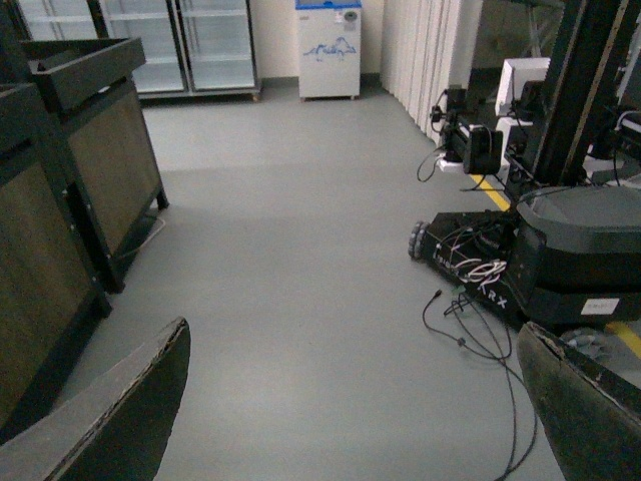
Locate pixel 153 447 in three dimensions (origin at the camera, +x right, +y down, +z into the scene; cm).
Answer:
(-3.5, 4.2, 8.3)

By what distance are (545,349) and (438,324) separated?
119.6 cm

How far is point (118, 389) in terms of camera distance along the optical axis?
0.073m

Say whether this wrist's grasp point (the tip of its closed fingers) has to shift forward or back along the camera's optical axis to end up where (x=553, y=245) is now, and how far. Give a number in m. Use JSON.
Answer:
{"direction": "forward", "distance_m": 0.802}

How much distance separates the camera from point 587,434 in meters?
0.078

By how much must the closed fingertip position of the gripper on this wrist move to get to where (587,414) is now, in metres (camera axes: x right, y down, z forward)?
(0.044, 0.011, -0.023)

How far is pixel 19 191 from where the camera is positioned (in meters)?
0.973

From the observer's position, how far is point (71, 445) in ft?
0.200

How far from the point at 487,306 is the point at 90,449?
132.8 centimetres

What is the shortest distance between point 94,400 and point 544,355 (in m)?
0.093

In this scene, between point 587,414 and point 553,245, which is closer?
point 587,414

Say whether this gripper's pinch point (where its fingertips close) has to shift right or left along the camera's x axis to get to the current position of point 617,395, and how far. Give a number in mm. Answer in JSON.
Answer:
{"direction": "right", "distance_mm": 47}

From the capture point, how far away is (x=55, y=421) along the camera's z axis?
2.62 inches

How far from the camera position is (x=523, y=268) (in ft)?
3.221

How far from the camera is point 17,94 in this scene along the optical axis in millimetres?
913

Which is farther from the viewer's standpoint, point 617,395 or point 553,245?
point 553,245

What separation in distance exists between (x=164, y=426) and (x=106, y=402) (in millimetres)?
21

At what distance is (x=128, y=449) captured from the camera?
7.4cm

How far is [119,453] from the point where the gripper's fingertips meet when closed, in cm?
5.5

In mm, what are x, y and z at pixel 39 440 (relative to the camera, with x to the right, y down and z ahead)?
(-44, 31, 62)

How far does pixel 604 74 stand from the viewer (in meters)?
0.904

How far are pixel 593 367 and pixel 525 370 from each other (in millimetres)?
18

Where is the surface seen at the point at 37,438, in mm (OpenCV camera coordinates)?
(-45, 31, 63)
